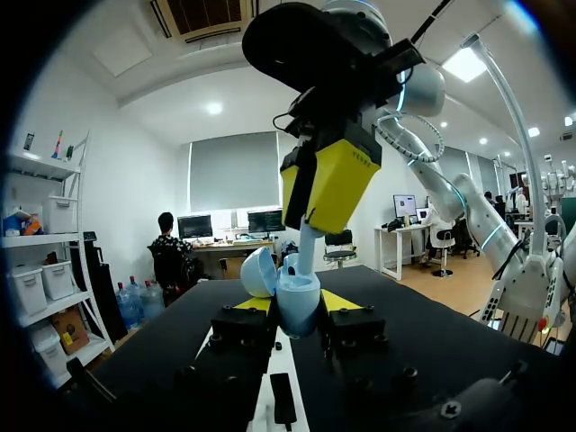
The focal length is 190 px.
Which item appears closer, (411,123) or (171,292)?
(171,292)

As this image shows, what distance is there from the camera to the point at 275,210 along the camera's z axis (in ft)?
8.84

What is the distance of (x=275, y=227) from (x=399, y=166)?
2398 millimetres

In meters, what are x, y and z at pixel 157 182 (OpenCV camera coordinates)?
(-2.093, -0.565, 2.256)

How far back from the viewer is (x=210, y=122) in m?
2.29

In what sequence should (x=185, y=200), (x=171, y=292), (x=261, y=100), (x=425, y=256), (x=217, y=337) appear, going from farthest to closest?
(x=185, y=200) > (x=425, y=256) > (x=261, y=100) > (x=171, y=292) > (x=217, y=337)

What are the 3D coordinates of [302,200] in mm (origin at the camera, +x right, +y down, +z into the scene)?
(3, -11, 107)

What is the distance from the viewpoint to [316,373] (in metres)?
0.20

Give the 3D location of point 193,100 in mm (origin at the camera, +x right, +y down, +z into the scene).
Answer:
(-1214, -1406, 1663)

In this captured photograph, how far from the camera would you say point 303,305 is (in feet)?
0.28

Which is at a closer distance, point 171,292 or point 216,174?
point 171,292

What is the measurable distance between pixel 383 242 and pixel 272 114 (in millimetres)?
2580

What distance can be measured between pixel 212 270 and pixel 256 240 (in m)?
0.96

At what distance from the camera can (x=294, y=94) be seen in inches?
77.14

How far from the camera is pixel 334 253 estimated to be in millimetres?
2063

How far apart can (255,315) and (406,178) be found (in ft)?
11.86

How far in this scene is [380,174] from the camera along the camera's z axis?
2.92 m

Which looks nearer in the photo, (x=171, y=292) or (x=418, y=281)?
(x=171, y=292)

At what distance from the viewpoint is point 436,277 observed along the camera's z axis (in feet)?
6.36

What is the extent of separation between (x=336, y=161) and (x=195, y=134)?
10.711 ft

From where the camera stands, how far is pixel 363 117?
0.264ft

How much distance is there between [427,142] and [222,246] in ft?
14.32

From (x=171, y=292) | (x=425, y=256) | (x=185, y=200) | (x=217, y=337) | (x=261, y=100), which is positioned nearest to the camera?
(x=217, y=337)
